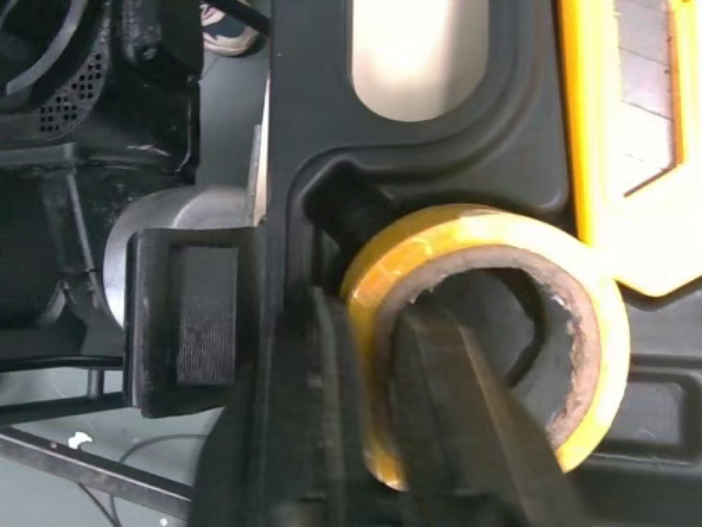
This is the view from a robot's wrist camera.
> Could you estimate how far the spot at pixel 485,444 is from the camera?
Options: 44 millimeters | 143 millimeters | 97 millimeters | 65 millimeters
65 millimeters
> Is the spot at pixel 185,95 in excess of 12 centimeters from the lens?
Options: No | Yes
Yes
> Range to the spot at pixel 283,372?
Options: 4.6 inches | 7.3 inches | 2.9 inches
2.9 inches
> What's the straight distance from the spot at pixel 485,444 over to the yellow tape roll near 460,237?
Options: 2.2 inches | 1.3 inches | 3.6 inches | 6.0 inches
1.3 inches
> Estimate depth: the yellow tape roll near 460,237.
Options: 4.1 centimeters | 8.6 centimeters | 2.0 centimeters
8.6 centimeters
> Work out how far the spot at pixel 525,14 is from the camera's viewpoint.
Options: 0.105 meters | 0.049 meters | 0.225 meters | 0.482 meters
0.105 meters
